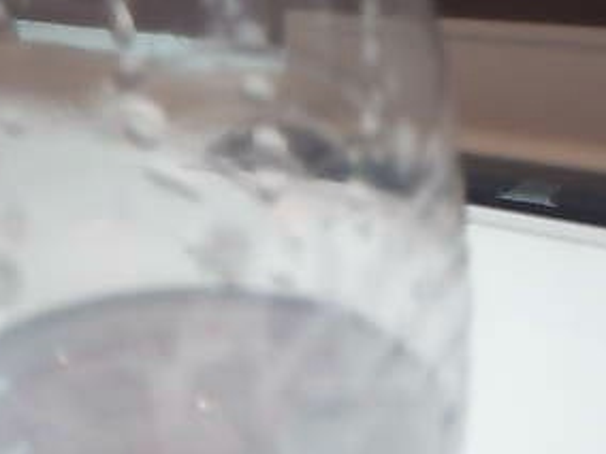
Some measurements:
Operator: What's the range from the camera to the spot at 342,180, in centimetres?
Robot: 47.8
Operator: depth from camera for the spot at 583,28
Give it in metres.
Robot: 0.477
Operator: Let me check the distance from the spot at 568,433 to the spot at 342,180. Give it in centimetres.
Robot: 21.3
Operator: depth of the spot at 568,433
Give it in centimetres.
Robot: 29.2
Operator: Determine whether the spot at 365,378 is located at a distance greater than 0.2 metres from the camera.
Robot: yes
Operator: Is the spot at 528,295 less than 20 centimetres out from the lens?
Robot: no
